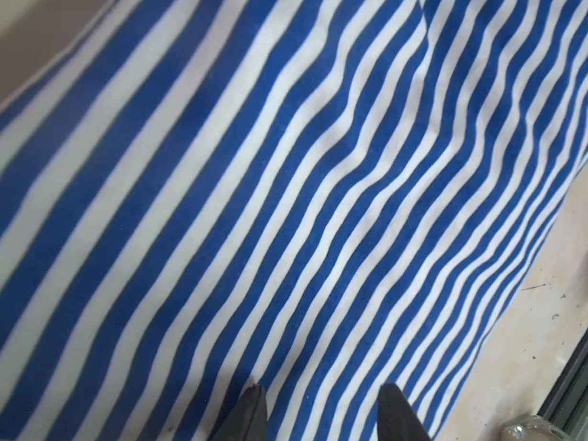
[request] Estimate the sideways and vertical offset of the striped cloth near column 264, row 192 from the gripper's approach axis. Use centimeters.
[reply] left 1.5; up 5.6
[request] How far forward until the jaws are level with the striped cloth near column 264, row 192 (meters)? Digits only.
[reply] 0.023
